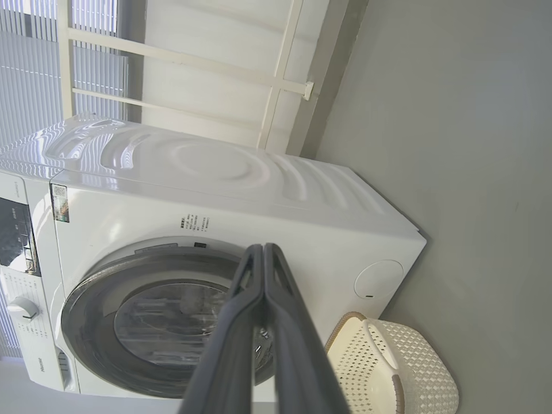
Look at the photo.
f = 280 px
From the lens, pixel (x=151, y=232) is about 0.438 meters away.
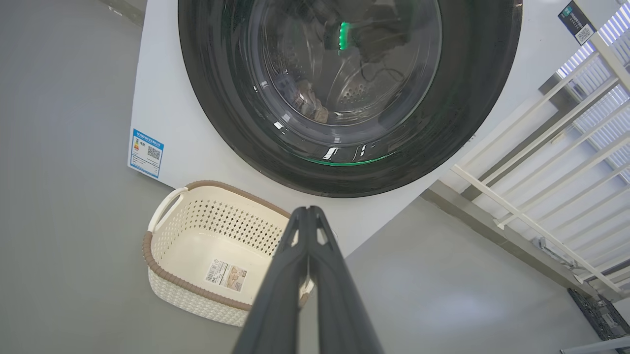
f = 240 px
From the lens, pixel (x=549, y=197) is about 1.406 meters away.
